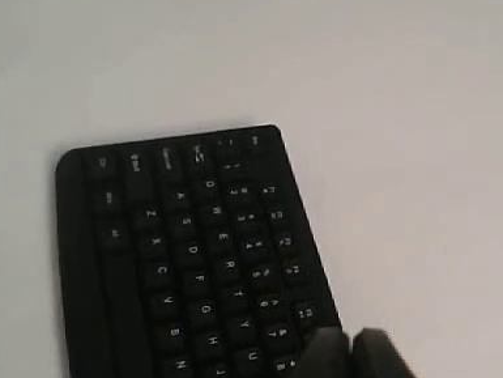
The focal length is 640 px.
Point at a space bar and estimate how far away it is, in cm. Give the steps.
Location: (135, 365)
Endpoints: (116, 362), (151, 357)
Size in the image = √((151 - 116)² + (362 - 357)²) = 35 px
Actual size ≈ 1.8 cm
Depth = focal length × actual size / size in the image = 640 × 1.8 / 35 = 32.9 cm
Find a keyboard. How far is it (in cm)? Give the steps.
Location: (195, 293)
Endpoints: (66, 337), (331, 296)
Size in the image = √((331 - 66)² + (337 - 296)²) = 268 px
Actual size ≈ 14.7 cm
Depth = focal length × actual size / size in the image = 640 × 14.7 / 268 = 35.1 cm
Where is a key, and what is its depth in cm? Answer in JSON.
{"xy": [175, 372], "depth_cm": 34.3}
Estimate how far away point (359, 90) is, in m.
0.49
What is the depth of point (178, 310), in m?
0.36
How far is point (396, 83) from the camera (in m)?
0.51
